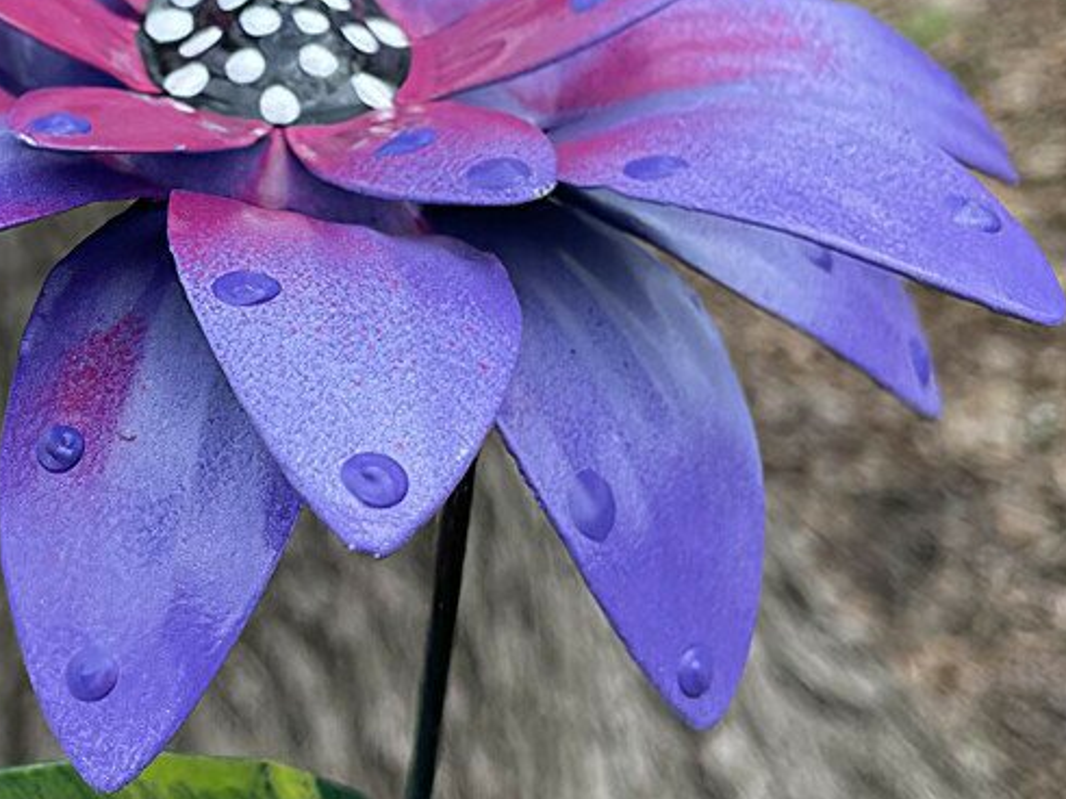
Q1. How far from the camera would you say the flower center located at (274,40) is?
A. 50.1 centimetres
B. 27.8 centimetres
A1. A

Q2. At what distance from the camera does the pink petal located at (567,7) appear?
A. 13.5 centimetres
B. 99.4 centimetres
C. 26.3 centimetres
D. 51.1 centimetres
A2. D

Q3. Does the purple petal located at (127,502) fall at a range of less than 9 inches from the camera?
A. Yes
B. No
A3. B

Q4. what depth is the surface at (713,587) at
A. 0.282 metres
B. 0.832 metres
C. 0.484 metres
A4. C

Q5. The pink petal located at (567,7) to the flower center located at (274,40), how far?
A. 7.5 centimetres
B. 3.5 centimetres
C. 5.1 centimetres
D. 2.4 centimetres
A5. C

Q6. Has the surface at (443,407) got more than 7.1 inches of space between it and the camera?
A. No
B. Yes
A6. B

